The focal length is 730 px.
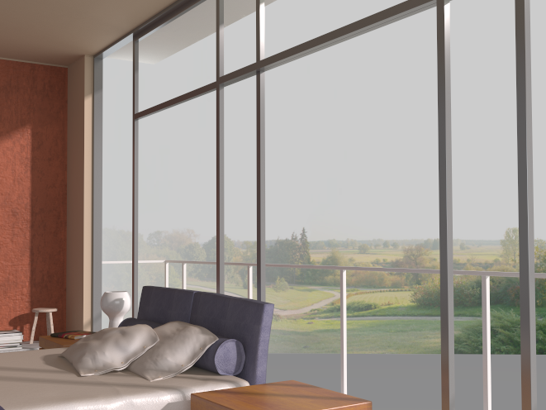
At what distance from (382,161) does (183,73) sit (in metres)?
7.29

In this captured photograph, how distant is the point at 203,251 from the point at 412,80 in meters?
8.91

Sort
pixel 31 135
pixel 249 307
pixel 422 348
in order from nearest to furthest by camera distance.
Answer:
pixel 249 307 → pixel 31 135 → pixel 422 348

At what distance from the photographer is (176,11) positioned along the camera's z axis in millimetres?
5954

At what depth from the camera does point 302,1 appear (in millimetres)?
24497

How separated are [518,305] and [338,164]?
7.36 m

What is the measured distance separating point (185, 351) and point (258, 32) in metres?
2.16

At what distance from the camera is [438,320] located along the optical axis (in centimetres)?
2333

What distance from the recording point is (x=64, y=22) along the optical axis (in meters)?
6.43

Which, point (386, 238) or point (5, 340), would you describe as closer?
point (5, 340)

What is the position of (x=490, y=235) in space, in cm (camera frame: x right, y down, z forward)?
(700, 100, 2324)

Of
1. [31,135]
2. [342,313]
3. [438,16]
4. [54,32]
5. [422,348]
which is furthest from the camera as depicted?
[422,348]

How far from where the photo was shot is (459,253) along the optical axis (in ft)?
76.6

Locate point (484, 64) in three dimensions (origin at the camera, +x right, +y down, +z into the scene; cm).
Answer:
(688, -459, 2356)

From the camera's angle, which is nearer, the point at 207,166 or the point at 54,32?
the point at 54,32

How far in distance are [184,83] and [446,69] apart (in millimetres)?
22200

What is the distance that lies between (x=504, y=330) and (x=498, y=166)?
526cm

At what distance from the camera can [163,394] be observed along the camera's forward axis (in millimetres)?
3417

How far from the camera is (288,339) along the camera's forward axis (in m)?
24.0

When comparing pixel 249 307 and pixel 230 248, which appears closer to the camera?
pixel 249 307

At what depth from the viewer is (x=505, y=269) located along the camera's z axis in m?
23.1

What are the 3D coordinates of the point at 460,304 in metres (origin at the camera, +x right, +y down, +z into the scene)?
(6.04, 3.21, 23.26)

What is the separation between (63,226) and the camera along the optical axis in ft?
25.9
